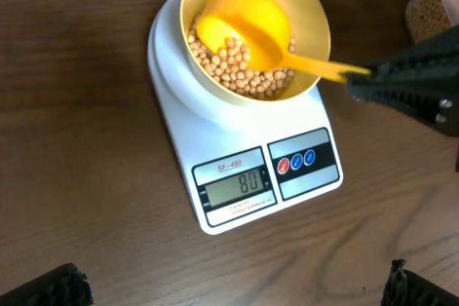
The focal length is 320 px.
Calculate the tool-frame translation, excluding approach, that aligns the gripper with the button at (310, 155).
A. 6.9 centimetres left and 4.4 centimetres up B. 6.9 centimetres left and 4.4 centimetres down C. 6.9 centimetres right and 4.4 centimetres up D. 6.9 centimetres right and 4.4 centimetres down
D. 6.9 centimetres right and 4.4 centimetres down
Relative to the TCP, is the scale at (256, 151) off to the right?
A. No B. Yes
B. Yes
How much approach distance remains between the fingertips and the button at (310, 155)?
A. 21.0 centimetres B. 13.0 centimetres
A. 21.0 centimetres
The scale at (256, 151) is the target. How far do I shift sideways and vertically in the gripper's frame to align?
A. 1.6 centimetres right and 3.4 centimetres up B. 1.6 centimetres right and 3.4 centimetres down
B. 1.6 centimetres right and 3.4 centimetres down
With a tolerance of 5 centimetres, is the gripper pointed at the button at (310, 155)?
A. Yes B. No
B. No
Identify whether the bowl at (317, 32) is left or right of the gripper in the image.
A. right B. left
A. right
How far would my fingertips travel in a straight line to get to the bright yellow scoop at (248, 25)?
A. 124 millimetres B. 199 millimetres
B. 199 millimetres
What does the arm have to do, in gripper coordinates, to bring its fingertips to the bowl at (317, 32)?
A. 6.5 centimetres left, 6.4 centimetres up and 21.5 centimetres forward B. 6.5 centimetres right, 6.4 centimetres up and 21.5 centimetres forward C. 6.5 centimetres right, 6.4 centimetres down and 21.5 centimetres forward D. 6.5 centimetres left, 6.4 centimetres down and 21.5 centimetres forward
B. 6.5 centimetres right, 6.4 centimetres up and 21.5 centimetres forward
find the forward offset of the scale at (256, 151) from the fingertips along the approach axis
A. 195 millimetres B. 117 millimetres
A. 195 millimetres
